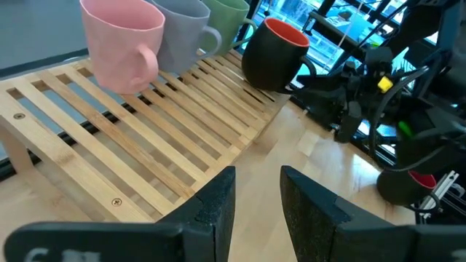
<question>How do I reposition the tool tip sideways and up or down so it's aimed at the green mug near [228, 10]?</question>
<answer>left 2.2 cm, up 11.6 cm</answer>
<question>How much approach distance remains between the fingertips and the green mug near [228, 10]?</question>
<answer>35.3 cm</answer>
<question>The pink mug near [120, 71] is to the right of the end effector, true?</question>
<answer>no</answer>
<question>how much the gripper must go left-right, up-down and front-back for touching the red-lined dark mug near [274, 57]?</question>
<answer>right 5.2 cm, up 4.2 cm, forward 30.4 cm</answer>
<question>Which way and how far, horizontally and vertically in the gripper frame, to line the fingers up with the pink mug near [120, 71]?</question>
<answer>left 14.8 cm, up 2.9 cm</answer>
